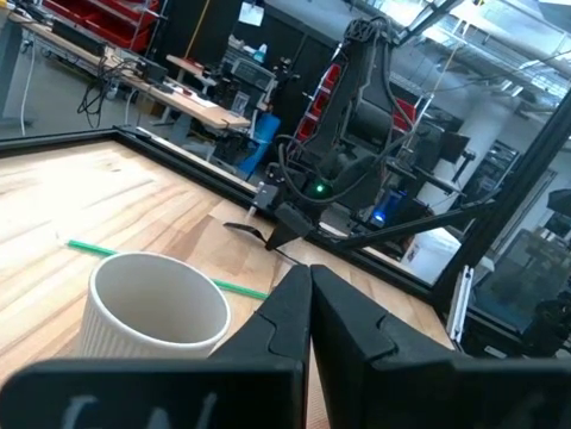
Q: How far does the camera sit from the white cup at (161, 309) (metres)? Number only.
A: 0.26
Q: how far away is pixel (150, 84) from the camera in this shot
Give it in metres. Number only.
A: 2.08
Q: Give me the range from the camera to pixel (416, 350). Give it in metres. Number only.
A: 0.06
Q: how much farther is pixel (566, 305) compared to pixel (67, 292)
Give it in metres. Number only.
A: 0.38
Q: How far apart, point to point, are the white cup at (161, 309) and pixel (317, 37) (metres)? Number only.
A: 4.24
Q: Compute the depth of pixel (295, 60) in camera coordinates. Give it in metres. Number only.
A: 4.07
